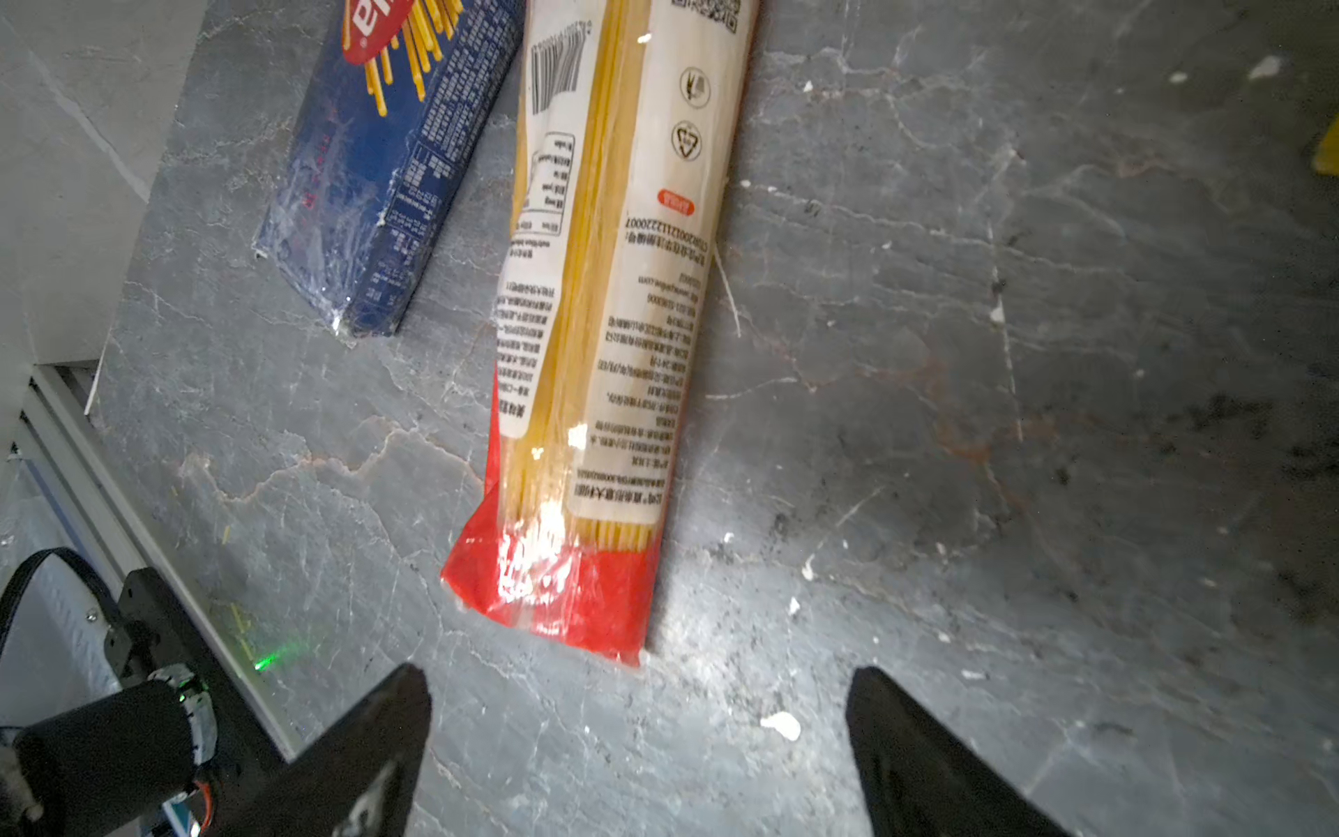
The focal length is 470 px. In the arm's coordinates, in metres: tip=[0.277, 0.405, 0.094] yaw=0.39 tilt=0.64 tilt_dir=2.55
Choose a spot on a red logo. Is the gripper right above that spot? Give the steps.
Red logo: pixel (676, 201)
Where the gripper would land: (725, 577)
Offset right in the picture ≈ -0.007 m
Offset up in the picture ≈ 0.117 m
Picture right, in the arm's axes = (cos(yaw), sin(yaw)) = (cos(0.39), sin(0.39)) = (0.925, 0.380)
Picture up, in the arm's axes = (-sin(yaw), cos(yaw)) = (-0.380, 0.925)
Move = offset right × picture right + offset up × picture up = -0.007 × (0.925, 0.380) + 0.117 × (-0.380, 0.925) = (-0.051, 0.106) m
Target = tip + move = (0.277, 0.405) + (-0.051, 0.106) = (0.226, 0.511) m
Distance to move = √((-0.051)² + 0.106²) = 0.118 m
Lined up (within 0.02 m)? 0.118 ≥ 0.02, so no
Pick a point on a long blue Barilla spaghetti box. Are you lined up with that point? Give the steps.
Long blue Barilla spaghetti box: pixel (411, 68)
Where the gripper would land: (725, 577)
Offset right in the picture ≈ -0.114 m
Offset up in the picture ≈ 0.184 m
Picture right, in the arm's axes = (cos(yaw), sin(yaw)) = (cos(0.39), sin(0.39)) = (0.925, 0.380)
Picture up, in the arm's axes = (-sin(yaw), cos(yaw)) = (-0.380, 0.925)
Move = offset right × picture right + offset up × picture up = -0.114 × (0.925, 0.380) + 0.184 × (-0.380, 0.925) = (-0.175, 0.127) m
Target = tip + move = (0.277, 0.405) + (-0.175, 0.127) = (0.102, 0.532) m
Distance to move = √((-0.175)² + 0.127²) = 0.216 m
Lined up (within 0.02 m)? 0.216 ≥ 0.02, so no
